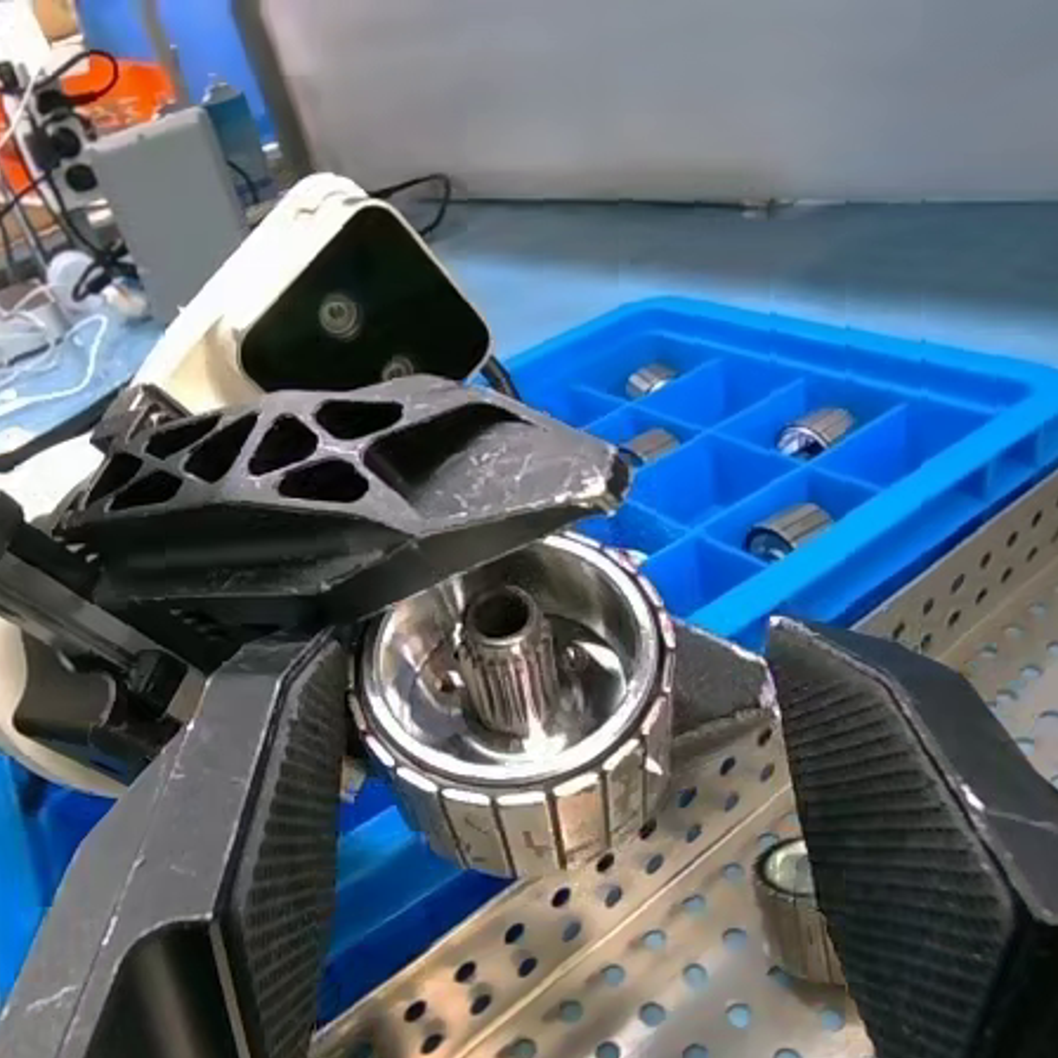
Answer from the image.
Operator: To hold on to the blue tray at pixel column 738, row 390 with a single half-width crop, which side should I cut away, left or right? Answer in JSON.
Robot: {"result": "left"}
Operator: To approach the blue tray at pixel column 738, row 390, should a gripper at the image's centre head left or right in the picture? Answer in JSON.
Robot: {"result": "right"}
